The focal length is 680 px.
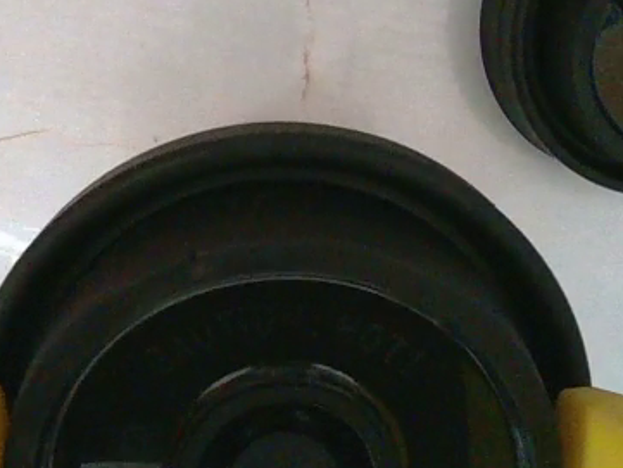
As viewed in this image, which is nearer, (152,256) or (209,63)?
(152,256)

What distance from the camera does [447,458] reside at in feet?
0.291

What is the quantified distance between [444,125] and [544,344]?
0.360 ft

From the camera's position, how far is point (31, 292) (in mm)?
91

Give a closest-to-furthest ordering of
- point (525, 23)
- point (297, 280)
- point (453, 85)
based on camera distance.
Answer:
point (297, 280) → point (525, 23) → point (453, 85)

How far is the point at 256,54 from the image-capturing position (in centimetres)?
18.8

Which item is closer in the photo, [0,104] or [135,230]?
[135,230]

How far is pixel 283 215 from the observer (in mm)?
82

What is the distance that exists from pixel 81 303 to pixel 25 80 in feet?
0.420

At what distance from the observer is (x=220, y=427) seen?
0.081m

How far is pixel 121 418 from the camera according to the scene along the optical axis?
83 mm

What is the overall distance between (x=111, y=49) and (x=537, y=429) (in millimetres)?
149

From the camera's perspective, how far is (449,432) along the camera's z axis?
0.287 ft

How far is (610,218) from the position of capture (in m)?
0.213

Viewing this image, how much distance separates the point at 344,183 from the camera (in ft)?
0.298

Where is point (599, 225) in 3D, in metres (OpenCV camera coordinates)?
(0.088, -0.003, 0.213)

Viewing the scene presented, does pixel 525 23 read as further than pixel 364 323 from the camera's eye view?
Yes

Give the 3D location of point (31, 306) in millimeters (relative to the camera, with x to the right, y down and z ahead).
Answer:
(-38, 10, 91)

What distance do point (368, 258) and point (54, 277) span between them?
1.70 inches

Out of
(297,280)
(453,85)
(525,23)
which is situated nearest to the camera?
(297,280)

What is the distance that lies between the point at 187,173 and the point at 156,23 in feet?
0.366

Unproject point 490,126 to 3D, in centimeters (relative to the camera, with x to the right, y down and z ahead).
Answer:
(5.3, -3.2, 20.1)

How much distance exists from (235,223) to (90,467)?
35 millimetres
